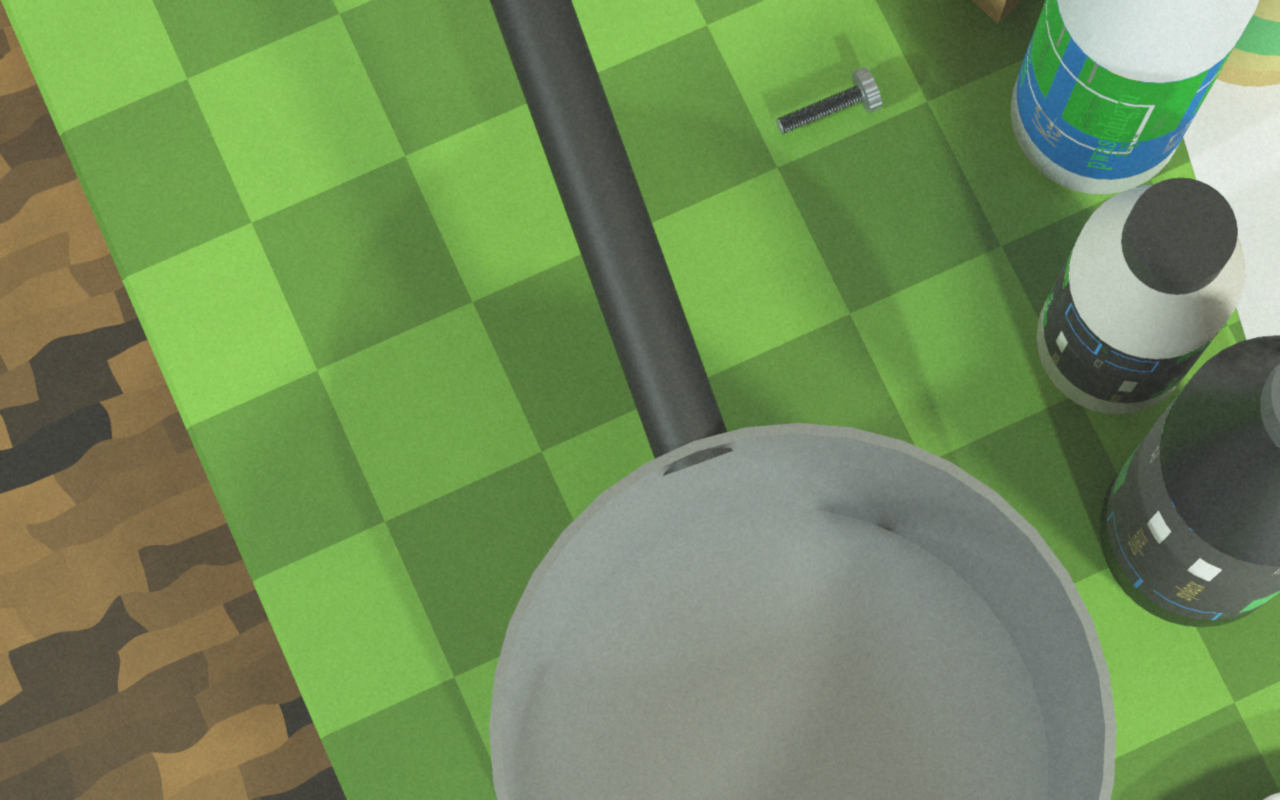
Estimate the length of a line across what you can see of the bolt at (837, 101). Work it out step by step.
True size ≈ 3.4 cm
Edges: (778, 128), (876, 85)
Apparent size = √((876 - 778)² + (128 - 85)²) = 107 px
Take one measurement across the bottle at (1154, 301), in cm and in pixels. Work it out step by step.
True size ≈ 4.7 cm
Edges: (1073, 247), (1212, 340)
Apparent size = √((1212 - 1073)² + (340 - 247)²) = 167 px
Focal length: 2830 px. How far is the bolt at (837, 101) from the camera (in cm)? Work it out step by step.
Depth = focal length × true size / apparent size = 2830 × 3.4 / 107 = 89.9 cm
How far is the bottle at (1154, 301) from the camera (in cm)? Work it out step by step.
Depth = focal length × true size / apparent size = 2830 × 4.7 / 167 = 79.6 cm
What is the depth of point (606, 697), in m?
0.86
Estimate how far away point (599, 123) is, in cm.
79.1
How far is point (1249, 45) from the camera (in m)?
0.88
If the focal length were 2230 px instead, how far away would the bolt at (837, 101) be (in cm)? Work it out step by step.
Depth = focal length × true size / apparent size = 2230 × 3.4 / 107 = 70.9 cm
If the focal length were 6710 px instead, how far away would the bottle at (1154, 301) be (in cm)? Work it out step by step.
Depth = focal length × true size / apparent size = 6710 × 4.7 / 167 = 188.8 cm
